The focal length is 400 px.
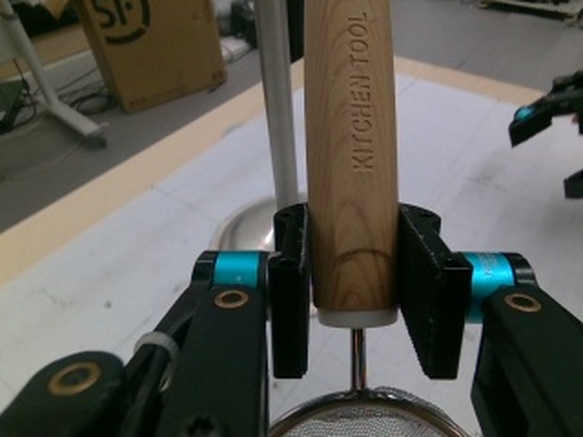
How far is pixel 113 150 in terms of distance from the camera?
5.303 feet

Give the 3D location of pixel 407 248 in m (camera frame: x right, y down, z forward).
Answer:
(0.026, 0.007, 0.088)

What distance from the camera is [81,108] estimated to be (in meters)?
1.886

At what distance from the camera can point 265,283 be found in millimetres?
78

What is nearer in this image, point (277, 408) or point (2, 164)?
point (277, 408)

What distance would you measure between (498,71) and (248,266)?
8.027 ft

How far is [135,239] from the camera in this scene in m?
0.378

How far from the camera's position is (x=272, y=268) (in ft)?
0.243

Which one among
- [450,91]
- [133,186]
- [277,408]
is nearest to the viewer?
[277,408]

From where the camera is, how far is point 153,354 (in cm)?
6.4

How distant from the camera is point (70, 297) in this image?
1.080ft

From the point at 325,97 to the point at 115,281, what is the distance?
0.308 m

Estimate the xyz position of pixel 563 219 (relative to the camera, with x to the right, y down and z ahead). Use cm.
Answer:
(27.0, 0.1, 37.4)

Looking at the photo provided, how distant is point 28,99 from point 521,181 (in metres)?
2.142

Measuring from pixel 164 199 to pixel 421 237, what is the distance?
14.74 inches

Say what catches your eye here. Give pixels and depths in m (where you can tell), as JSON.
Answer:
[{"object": "mesh bowl", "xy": [357, 419]}, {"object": "handle", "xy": [352, 155], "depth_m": 0.085}]

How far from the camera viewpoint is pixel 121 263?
35.5 centimetres

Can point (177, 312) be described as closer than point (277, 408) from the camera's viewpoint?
Yes
